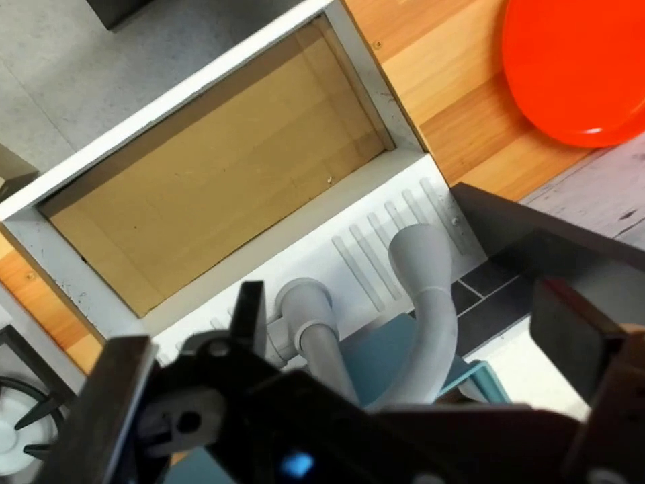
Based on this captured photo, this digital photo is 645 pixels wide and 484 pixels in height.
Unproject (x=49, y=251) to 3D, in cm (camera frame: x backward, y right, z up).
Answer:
(-43.8, -24.4, -0.8)

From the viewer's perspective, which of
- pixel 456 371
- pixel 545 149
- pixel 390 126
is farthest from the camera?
pixel 390 126

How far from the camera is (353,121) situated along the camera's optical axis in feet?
1.64

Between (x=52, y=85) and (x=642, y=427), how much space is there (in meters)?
1.02

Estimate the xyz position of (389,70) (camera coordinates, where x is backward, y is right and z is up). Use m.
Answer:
(-0.398, 0.054, 0.139)

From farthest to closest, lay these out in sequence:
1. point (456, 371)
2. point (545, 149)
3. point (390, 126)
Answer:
1. point (390, 126)
2. point (545, 149)
3. point (456, 371)

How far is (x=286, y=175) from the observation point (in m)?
0.51

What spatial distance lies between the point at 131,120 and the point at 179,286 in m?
0.19

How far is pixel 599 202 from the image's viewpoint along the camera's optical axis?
37.5 cm

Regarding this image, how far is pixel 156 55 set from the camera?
35.28 inches

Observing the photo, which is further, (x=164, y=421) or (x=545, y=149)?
(x=545, y=149)

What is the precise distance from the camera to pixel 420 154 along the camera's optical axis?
0.43 metres

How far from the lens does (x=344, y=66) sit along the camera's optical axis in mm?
472

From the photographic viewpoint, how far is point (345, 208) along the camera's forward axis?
43.1 centimetres

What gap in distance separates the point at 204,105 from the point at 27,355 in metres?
0.26

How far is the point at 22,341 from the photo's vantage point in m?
0.39

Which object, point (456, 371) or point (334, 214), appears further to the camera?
point (334, 214)

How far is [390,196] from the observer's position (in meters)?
0.43

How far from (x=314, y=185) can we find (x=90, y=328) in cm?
25.2

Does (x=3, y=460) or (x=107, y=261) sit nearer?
(x=3, y=460)

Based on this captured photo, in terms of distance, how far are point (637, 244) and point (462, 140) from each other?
160 millimetres

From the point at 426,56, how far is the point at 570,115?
134mm

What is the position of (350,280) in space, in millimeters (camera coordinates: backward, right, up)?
(-441, 25, -35)
